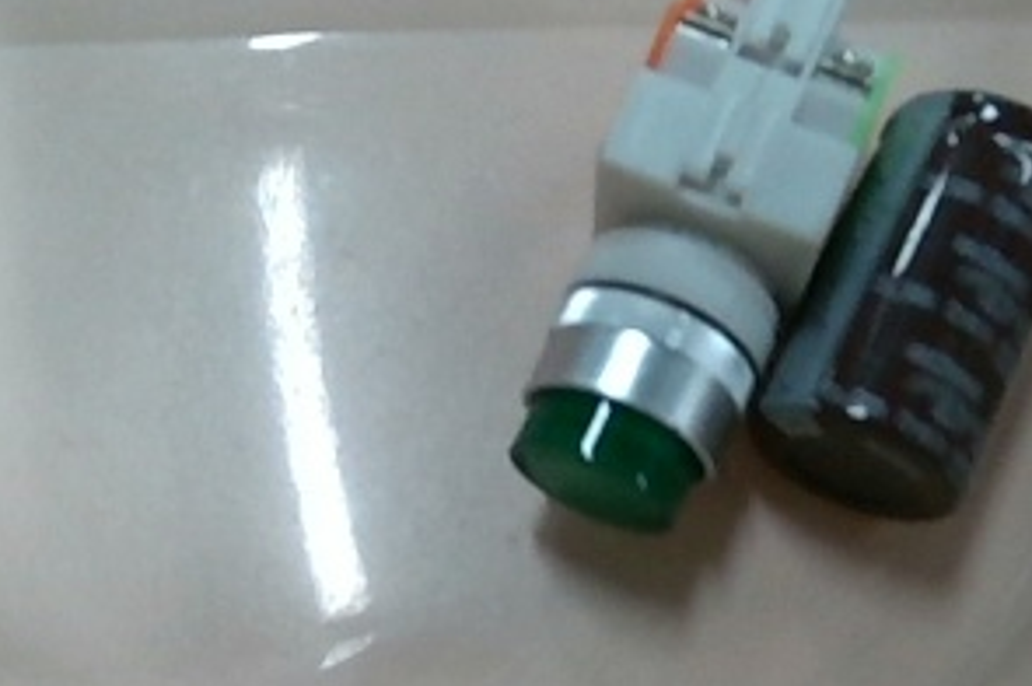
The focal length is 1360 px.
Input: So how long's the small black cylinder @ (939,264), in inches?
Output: The maximum extent of the small black cylinder @ (939,264) is roughly 2.1 inches.
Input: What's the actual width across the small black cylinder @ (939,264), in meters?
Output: The estimated width of the small black cylinder @ (939,264) is 0.027 meters.
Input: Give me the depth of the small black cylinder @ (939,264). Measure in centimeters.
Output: The z-distance from the camera to the small black cylinder @ (939,264) is 16.6 centimeters.
